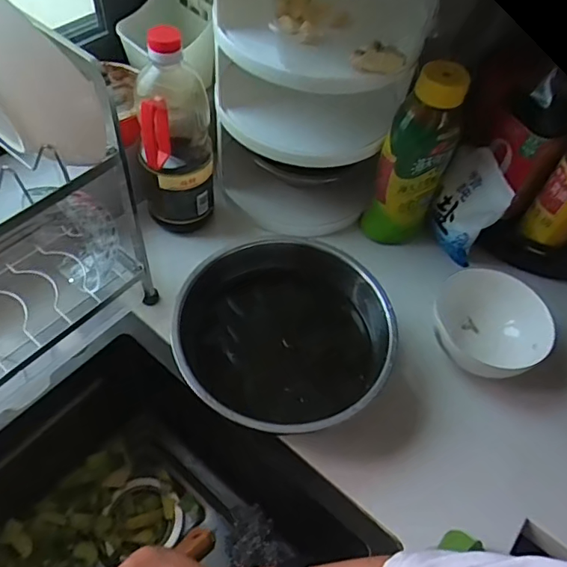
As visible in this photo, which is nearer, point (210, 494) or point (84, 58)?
point (84, 58)

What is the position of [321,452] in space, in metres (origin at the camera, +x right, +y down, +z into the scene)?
(0.040, 0.181, 0.550)

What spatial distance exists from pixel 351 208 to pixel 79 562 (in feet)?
1.86

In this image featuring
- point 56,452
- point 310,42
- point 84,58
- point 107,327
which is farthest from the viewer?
point 56,452

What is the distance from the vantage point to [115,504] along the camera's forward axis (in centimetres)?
68.6

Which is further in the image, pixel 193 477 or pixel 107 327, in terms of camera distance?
pixel 193 477

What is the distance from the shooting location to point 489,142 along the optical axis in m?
0.66

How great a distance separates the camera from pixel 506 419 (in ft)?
1.88

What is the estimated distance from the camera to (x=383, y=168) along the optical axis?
0.63 meters

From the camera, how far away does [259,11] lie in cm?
57.6

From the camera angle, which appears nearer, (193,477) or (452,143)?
(452,143)

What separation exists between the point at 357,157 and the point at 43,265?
0.39m

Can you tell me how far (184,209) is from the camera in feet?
2.13

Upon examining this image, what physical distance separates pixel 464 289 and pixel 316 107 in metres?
0.29

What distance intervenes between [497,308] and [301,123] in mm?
323

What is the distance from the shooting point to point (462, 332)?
2.022 ft

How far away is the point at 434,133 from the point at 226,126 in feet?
0.82

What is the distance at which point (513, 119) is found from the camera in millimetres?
610

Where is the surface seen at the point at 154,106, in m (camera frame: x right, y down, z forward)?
(-0.136, -0.186, 0.541)

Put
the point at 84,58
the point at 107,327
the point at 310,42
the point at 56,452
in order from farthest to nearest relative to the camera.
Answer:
1. the point at 56,452
2. the point at 107,327
3. the point at 310,42
4. the point at 84,58

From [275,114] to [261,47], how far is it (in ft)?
0.33

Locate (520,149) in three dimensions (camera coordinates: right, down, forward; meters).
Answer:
(0.282, -0.160, 0.613)

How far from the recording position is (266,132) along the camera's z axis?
63.4cm
